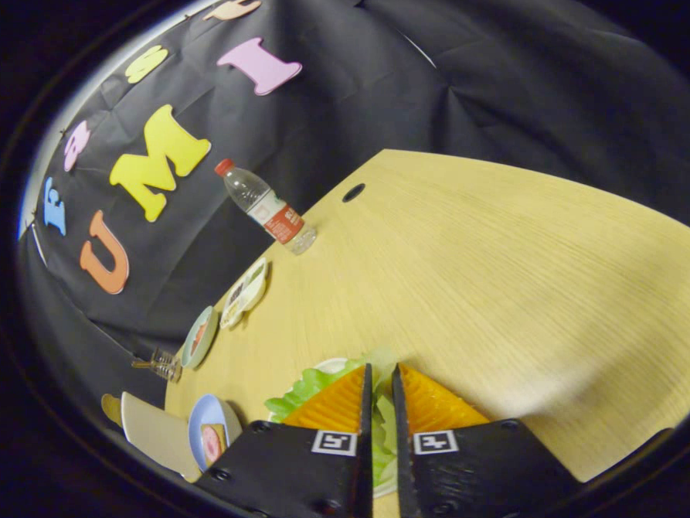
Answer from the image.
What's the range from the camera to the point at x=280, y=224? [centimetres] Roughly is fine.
Close to 42 centimetres.
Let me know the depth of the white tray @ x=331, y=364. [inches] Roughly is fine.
The depth is 7 inches.
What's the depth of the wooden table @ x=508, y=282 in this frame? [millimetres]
I'd say 139 millimetres.
